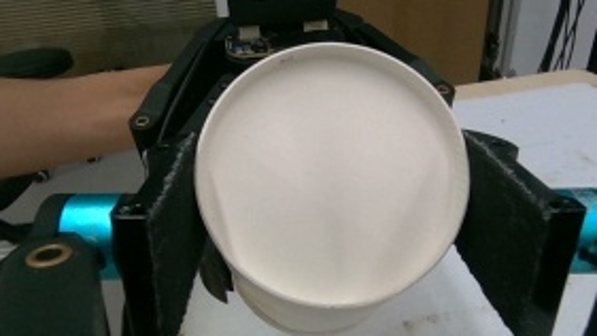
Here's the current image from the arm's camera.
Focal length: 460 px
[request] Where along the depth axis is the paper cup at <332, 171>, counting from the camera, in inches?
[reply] Close to 3.8 inches.
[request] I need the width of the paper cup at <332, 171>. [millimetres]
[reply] Somewhere near 56 millimetres.
